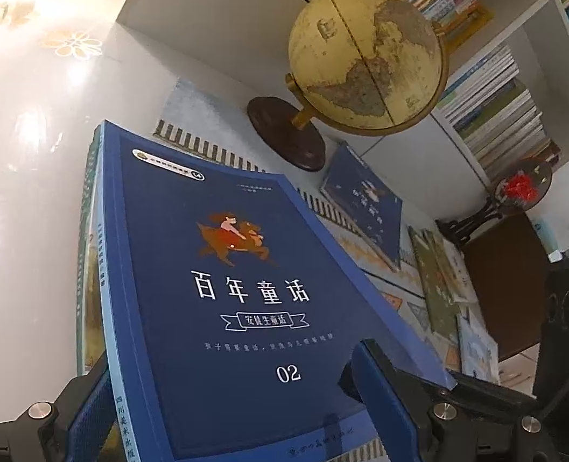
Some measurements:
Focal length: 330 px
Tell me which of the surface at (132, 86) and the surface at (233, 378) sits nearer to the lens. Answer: the surface at (233, 378)
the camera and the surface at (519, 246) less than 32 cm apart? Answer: nope
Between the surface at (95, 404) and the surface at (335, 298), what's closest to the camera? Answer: the surface at (95, 404)
